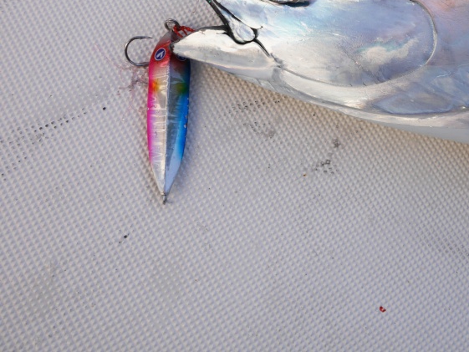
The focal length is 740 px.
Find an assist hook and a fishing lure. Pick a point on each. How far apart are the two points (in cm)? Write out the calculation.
Assist hook: pixel (168, 27), depth ≈ 32.0 cm
Fishing lure: pixel (165, 105), depth ≈ 31.2 cm
Gap in the image plane ≈ 3.4 cm
Depth gap = 32.0 − 31.2 = 0.8 cm
Distance = √(gap in the image plane² + depth gap²) = √(3.4² + 0.8²) = 3.5 cm
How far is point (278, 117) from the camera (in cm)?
32.8
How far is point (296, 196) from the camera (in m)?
0.32
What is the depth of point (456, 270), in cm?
32.9
